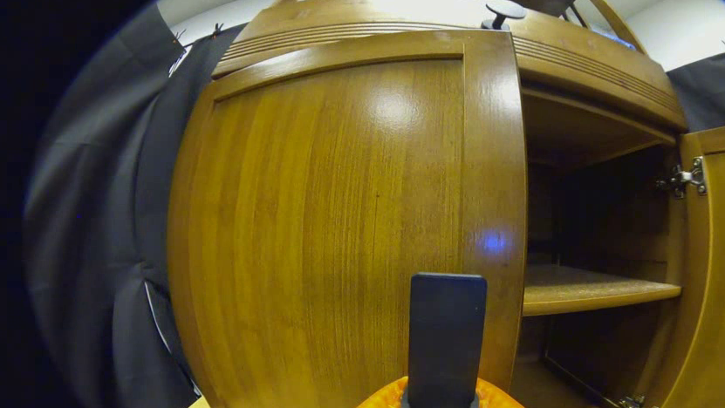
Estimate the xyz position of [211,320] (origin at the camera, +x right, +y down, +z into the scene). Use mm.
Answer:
(-143, 106, 204)

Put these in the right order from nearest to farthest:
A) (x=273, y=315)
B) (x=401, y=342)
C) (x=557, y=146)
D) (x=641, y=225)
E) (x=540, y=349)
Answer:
(x=401, y=342), (x=273, y=315), (x=641, y=225), (x=557, y=146), (x=540, y=349)

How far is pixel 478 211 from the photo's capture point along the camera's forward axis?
12.9cm

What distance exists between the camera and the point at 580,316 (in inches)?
14.30

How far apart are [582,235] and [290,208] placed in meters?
0.491

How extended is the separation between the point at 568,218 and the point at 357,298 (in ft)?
1.624

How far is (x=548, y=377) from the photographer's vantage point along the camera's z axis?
0.381m

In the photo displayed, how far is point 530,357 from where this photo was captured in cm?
48.0

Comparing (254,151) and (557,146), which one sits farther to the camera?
(557,146)

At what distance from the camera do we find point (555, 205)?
479 mm

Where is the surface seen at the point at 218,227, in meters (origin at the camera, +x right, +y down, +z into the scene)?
(-0.121, 0.016, 0.211)

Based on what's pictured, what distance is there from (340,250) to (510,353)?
124 millimetres

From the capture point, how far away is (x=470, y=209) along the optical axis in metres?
0.132

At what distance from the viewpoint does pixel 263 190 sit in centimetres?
20.0

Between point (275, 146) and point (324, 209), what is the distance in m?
0.072

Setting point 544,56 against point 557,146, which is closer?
point 544,56

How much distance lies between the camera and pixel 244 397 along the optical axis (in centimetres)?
18.9

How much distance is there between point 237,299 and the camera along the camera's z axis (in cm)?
19.7

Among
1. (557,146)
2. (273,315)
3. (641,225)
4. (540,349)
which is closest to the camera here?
(273,315)

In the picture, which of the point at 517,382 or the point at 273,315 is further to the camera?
the point at 517,382

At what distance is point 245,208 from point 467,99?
0.173 metres

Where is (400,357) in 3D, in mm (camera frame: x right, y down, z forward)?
(18, 105, 145)

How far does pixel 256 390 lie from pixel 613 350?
50.1cm
